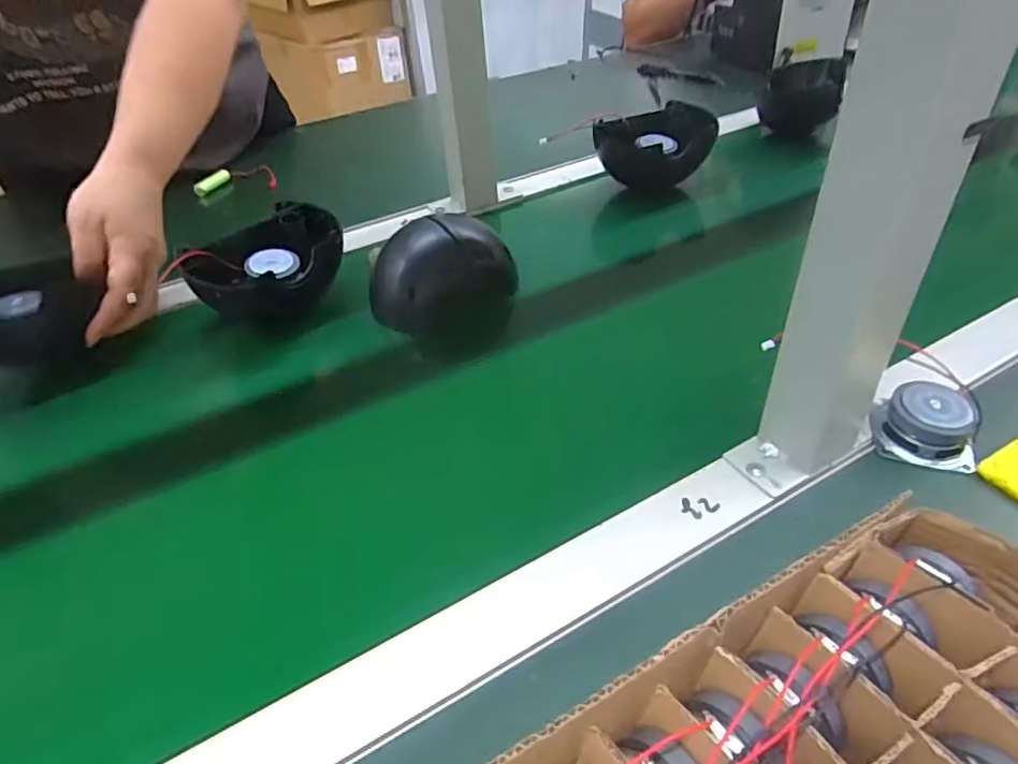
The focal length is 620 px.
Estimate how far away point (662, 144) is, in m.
0.646
